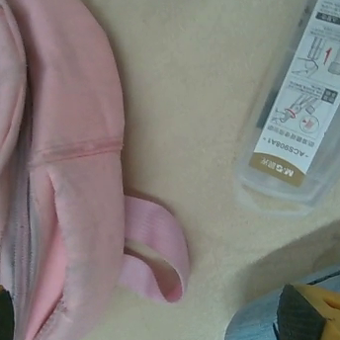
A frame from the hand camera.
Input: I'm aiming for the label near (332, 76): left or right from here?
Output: Right.
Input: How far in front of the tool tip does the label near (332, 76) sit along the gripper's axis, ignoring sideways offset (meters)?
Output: 0.086 meters.
